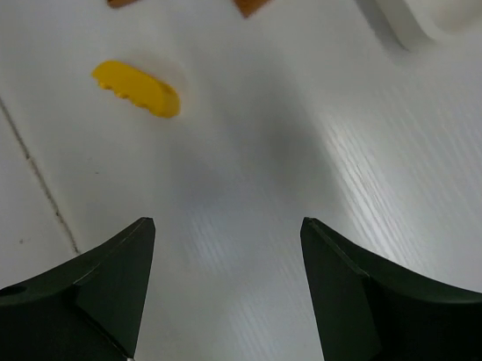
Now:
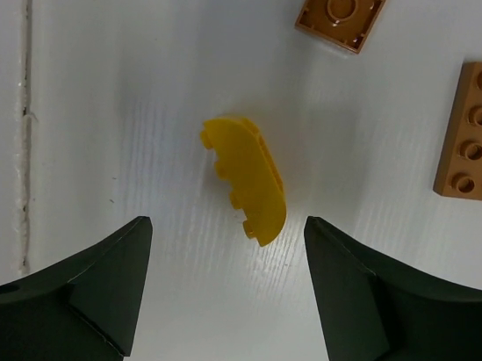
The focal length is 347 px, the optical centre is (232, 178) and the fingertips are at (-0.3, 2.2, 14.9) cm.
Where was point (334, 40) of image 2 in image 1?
[131, 1]
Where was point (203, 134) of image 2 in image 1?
[100, 84]
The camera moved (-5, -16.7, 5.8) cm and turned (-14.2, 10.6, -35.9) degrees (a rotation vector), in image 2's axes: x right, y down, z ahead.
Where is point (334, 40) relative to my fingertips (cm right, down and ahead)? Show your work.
Match in image 1: (131, 1)
Lens distortion: small
Corrected for the turn = (131, 1) rotated by (14.2, -10.6, 35.9) degrees = (222, -191)
Disparity in y = -191 - 40 = -231 px
Pixels from centre = -191 - 178 = -369 px
Depth = (focal length * move down - pixels from centre * move ahead) / disparity = (347 * (-16.7) - (-369) * 5.8) / (-231) = (-5794.9 - (-2140.2)) / (-231) = -3654.7 / (-231) = 15.8 cm
Right of the camera = (x - centre x) * depth / focal length = (334 - 232) * 15.8 / 347 = 4.6 cm
Down from the camera = (y - centre y) * depth / focal length = (40 - 178) * 15.8 / 347 = -6.3 cm
From the fingertips = (right, down, depth) - fingertips = (4.6, -6.3, 15.8) - (-0.3, 2.2, 14.9) = (4.9, -8.5, 0.9) cm
Between the fingers? no
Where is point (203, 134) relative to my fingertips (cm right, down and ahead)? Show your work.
Match in image 1: (100, 84)
Lens distortion: small
Corrected for the turn = (100, 84) rotated by (14.2, -10.6, 35.9) degrees = (131, -123)
Disparity in y = -123 - 134 = -257 px
Pixels from centre = -123 - 178 = -301 px
Depth = (focal length * move down - pixels from centre * move ahead) / disparity = (347 * (-16.7) - (-301) * 5.8) / (-257) = (-5794.9 - (-1745.8)) / (-257) = -4049.1 / (-257) = 15.8 cm
Right of the camera = (x - centre x) * depth / focal length = (203 - 232) * 15.8 / 347 = -1.3 cm
Down from the camera = (y - centre y) * depth / focal length = (134 - 178) * 15.8 / 347 = -2.0 cm
From the fingertips = (right, down, depth) - fingertips = (-1.3, -2.0, 15.8) - (-0.3, 2.2, 14.9) = (-1.0, -4.2, 0.9) cm
Between the fingers? no
